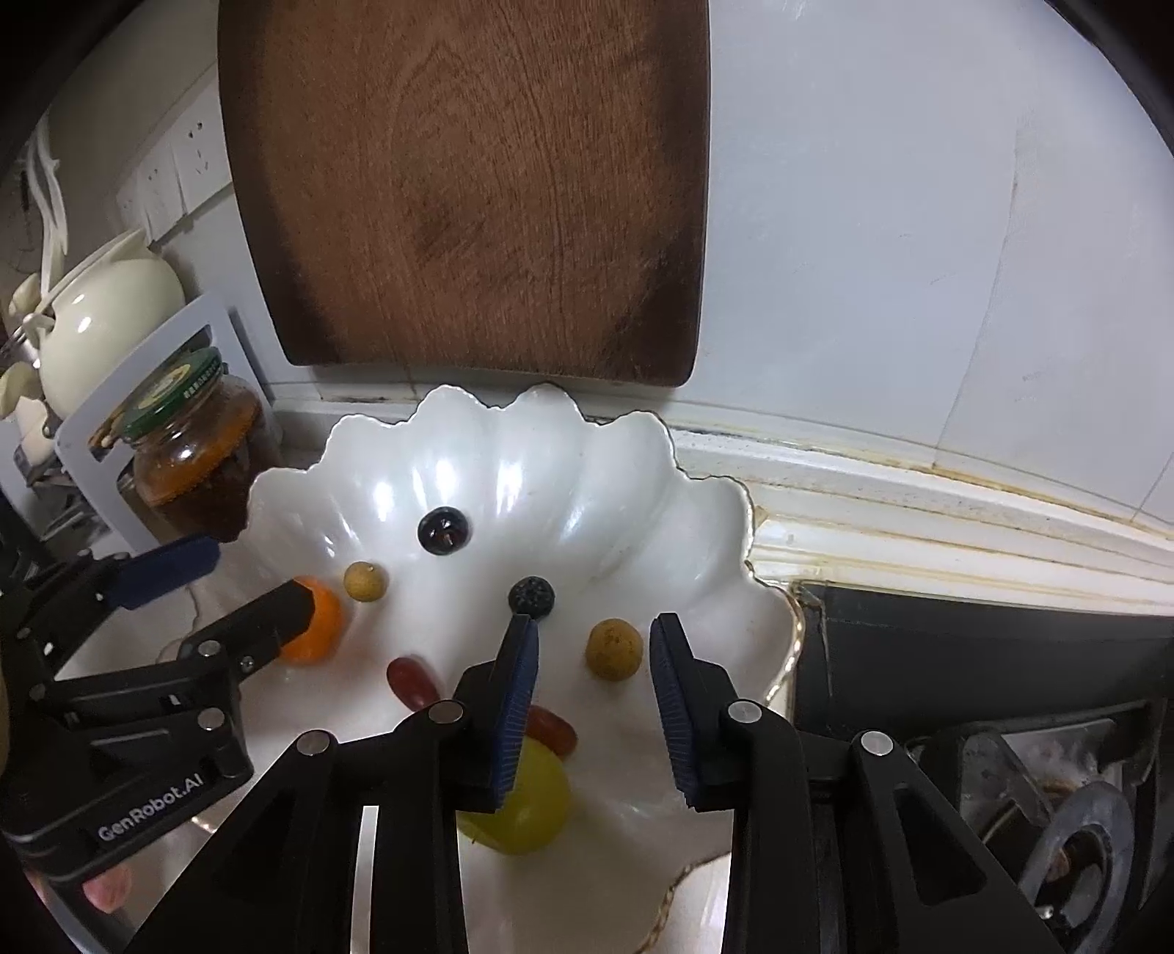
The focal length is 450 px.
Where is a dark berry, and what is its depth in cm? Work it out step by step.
Pixel: (442, 531)
Edge pixels: (434, 509), (452, 552)
Size in pixels = √((452 - 434)² + (552 - 509)²) = 47 px
Physical size ≈ 2.6 cm
Depth = focal length · physical size / size in pixels = 450 · 2.6 / 47 = 24.9 cm
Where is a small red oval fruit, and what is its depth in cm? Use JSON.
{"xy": [409, 680], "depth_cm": 18.4}
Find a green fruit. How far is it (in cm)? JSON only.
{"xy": [532, 816], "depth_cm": 12.4}
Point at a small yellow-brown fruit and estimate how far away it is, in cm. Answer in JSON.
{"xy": [613, 654], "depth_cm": 18.6}
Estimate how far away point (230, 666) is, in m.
0.089
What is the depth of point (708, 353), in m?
0.219
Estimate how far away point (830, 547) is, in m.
0.245
